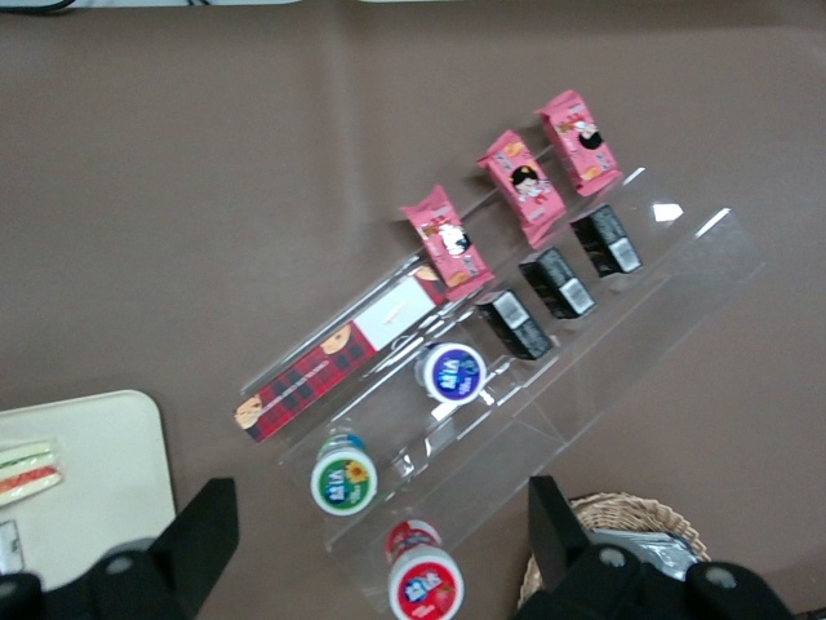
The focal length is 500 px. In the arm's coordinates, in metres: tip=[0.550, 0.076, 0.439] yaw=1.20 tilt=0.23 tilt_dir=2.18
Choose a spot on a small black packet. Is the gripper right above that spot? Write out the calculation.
Small black packet: at (600, 233)
Where the gripper would land: (367, 378)
Gap right in the image: about 0.232 m
Gap up in the image: about 0.147 m
Image right, in the arm's axes = (cos(yaw), sin(yaw)) = (cos(1.20), sin(1.20)) = (0.362, 0.932)
Image up, in the arm's axes = (-sin(yaw), cos(yaw)) = (-0.932, 0.362)
Move = gap right * image right + gap up * image up = 0.232 * (0.362, 0.932) + 0.147 * (-0.932, 0.362) = (-0.053, 0.269) m
New position = tip + move = (0.550, 0.076) + (-0.053, 0.269) = (0.497, 0.345) m
Length of the move = sqrt((-0.053)^2 + 0.269^2) = 0.274 m
Lined up (within 0.02 m)? 0.274 >= 0.02, so no
